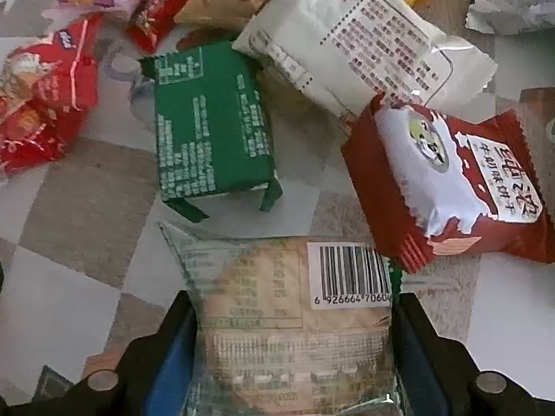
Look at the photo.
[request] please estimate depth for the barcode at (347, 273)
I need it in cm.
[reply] around 10.8 cm
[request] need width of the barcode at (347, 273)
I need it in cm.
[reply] around 2.1 cm
